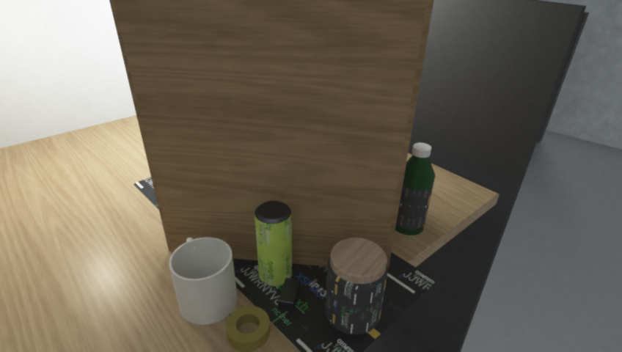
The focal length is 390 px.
What distance is the can @ (273, 242) from the camera at, in millimeters? Answer in a sentence.
=> It's 557 mm away.
Say how far the jar @ (356, 285) is from the can @ (273, 242). Answer in millimeters. Answer in a sentence.
=> My estimate is 138 mm.
Who is nearer to the camera, the surface at (521, 144) or the jar @ (356, 285)? Answer in a sentence.
=> Pretty sure it's the jar @ (356, 285).
For this image, is the camera closer to the surface at (39, 235) or not, when compared with the block @ (289, 295)? Reply YES or NO.
=> NO
